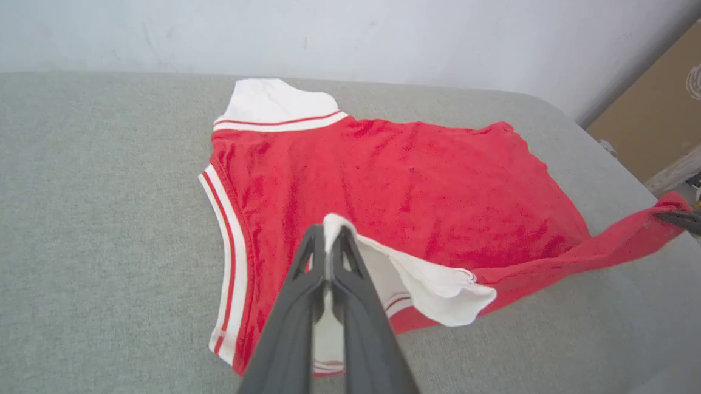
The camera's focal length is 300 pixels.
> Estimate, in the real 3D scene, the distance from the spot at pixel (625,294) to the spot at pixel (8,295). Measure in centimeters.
Approximately 59.0cm.
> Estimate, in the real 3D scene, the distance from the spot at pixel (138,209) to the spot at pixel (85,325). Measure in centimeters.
Approximately 9.4cm.
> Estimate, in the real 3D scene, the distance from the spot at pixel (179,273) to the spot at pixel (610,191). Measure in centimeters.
Approximately 57.9cm.
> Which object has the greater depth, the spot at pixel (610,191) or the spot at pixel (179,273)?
The spot at pixel (610,191) is the more distant one.
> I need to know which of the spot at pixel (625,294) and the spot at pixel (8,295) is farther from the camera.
The spot at pixel (625,294) lies farther out.
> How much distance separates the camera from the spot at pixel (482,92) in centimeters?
About 57.5cm.
